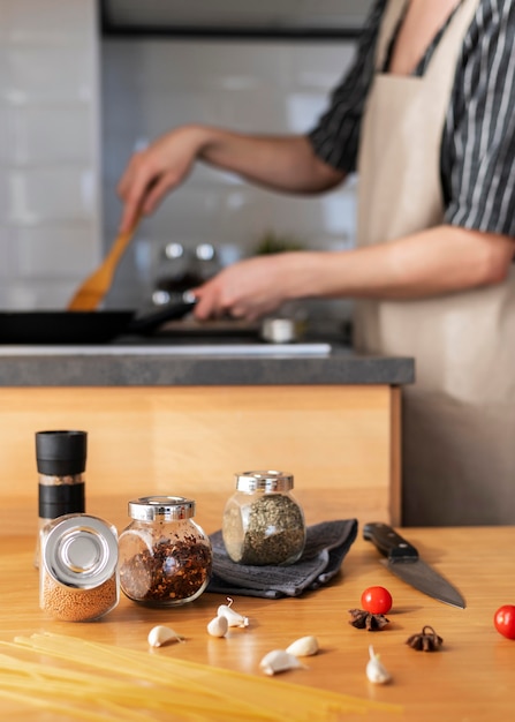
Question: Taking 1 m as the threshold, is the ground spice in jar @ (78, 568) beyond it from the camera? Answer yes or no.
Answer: Yes.

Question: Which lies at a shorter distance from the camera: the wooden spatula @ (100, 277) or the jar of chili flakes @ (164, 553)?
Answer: I'd say the jar of chili flakes.

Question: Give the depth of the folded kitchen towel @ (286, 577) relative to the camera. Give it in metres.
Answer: I'd say 1.45 m.

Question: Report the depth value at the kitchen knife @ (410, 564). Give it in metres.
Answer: It's roughly 1.52 m from the lens.

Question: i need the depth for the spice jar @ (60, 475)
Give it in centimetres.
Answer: Around 148 cm.

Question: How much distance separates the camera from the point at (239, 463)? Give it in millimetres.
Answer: It's 1851 mm away.

